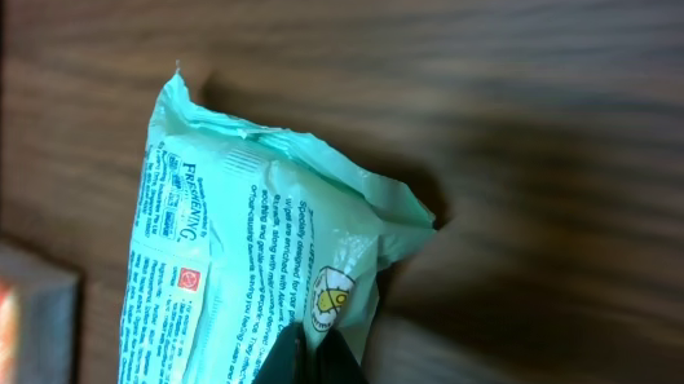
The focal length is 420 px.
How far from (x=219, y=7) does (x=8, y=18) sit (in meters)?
0.097

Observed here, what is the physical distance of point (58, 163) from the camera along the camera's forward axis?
0.485 ft

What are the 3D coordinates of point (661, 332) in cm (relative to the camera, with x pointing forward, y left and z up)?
(9.0, -6.6, -2.9)

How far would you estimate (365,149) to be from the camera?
0.108 m

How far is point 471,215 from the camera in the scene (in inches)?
3.95

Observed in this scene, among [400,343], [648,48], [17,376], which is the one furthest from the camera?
[17,376]

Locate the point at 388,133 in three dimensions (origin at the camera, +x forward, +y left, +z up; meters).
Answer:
(0.105, -0.011, 0.014)

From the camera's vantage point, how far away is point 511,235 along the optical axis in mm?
98

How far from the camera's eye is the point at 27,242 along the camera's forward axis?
6.23 inches

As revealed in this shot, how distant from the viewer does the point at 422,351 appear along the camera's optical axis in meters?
0.107

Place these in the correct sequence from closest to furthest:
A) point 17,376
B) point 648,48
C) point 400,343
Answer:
1. point 648,48
2. point 400,343
3. point 17,376

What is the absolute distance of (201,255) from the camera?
3.78 inches

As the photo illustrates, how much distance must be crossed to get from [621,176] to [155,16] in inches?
5.19

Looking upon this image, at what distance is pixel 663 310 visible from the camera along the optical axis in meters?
0.089

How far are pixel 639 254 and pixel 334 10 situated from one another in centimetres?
8.9

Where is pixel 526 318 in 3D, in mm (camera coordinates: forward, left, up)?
(98, -42, -29)

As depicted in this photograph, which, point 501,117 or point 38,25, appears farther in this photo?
point 38,25

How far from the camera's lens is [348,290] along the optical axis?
0.081m

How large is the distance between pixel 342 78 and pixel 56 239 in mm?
127

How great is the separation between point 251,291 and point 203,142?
0.114 ft

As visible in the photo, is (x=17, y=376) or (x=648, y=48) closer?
(x=648, y=48)

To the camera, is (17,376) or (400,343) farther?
(17,376)

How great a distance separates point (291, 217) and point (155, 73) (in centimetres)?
7.9
